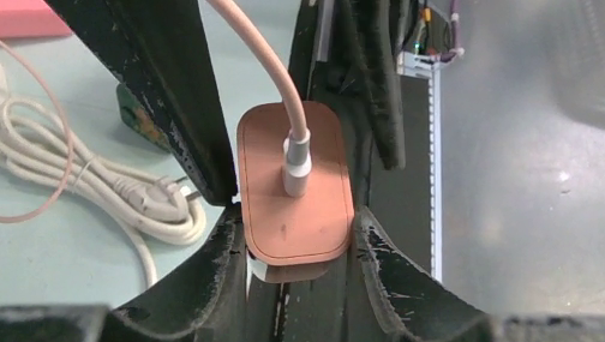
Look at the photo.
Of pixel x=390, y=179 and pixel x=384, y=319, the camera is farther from pixel x=390, y=179.
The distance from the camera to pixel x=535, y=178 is 50 centimetres.
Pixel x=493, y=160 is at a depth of 50 centimetres.
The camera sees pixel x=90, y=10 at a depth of 11 centimetres.
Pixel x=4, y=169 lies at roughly 40 centimetres from the camera.
